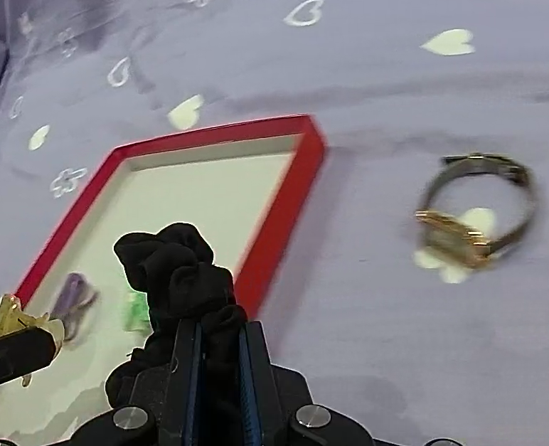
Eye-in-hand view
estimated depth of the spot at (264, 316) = 8.8 inches.
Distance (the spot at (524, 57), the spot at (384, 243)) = 6.1 inches.
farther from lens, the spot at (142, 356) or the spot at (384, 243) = The spot at (384, 243).
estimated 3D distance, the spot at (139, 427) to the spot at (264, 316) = 6.1 inches.
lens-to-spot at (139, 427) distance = 2.8 inches.
